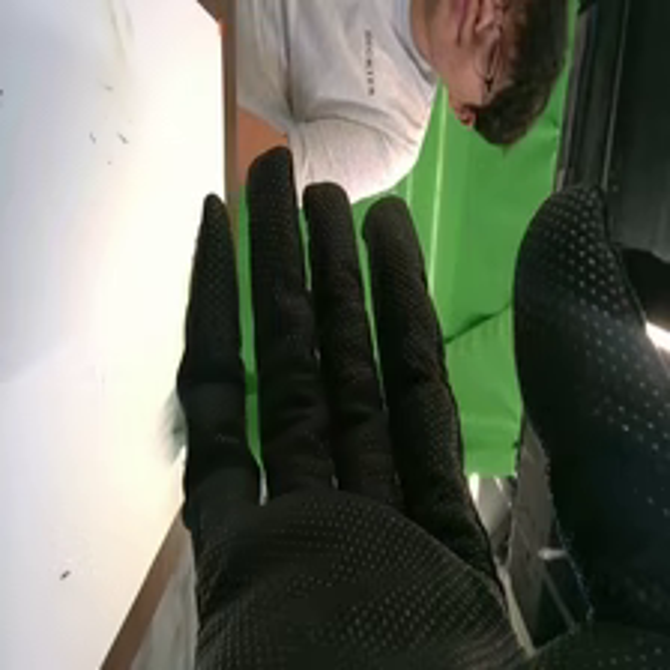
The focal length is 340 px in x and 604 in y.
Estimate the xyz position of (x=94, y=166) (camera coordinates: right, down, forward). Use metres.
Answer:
(-0.161, -0.062, 0.221)

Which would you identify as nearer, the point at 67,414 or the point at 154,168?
the point at 67,414

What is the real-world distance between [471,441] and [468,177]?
0.684 meters

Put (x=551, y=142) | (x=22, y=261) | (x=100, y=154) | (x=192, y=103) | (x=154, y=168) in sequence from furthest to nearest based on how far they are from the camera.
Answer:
(x=551, y=142)
(x=192, y=103)
(x=154, y=168)
(x=100, y=154)
(x=22, y=261)

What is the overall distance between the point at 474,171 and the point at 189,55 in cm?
131.2

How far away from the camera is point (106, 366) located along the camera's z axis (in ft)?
0.787

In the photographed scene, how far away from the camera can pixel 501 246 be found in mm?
1446

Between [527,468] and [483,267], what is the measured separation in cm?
168.6

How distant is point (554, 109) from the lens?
4.311ft

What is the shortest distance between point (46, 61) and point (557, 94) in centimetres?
157.4

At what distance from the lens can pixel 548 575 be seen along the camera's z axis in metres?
2.379

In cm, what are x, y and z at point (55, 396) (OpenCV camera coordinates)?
(-16.8, 2.1, 19.9)

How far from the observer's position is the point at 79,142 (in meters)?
0.209

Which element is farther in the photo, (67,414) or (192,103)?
(192,103)

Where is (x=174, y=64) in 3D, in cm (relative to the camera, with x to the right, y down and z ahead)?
(-15.4, -14.3, 31.6)

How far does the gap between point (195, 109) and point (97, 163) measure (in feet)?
0.504

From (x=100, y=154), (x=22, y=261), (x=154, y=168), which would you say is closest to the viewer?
(x=22, y=261)

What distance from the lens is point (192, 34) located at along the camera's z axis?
349 mm

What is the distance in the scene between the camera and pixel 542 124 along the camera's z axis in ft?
4.340

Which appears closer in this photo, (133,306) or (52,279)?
(52,279)

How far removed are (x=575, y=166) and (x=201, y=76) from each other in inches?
109.11

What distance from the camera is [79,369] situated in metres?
0.216

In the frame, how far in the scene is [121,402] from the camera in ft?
0.847
